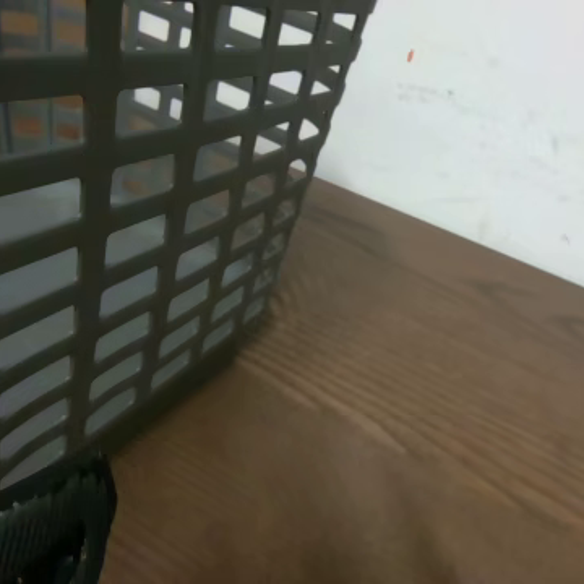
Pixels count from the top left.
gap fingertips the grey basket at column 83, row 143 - 4.4 in
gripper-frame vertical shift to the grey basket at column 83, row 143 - up 1.8 in
